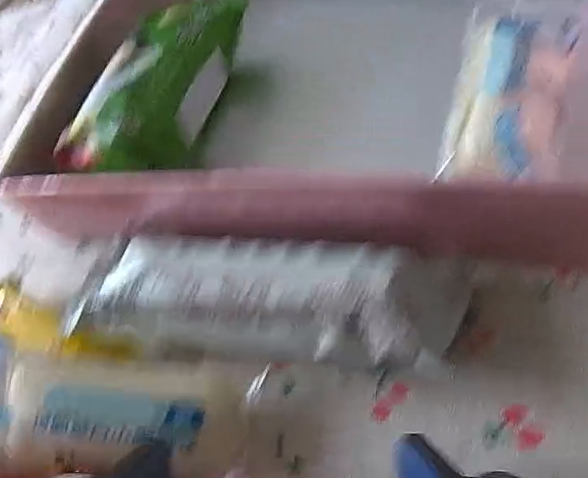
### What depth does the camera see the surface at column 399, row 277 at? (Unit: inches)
approx. 6.8 in

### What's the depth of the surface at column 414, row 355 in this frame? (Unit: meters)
approx. 0.186 m

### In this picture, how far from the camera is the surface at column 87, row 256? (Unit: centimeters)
approx. 27.1 cm

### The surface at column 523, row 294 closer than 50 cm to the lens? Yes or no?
yes

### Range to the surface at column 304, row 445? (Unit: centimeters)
approx. 19.1 cm

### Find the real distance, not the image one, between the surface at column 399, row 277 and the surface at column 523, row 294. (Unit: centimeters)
approx. 4.9 cm

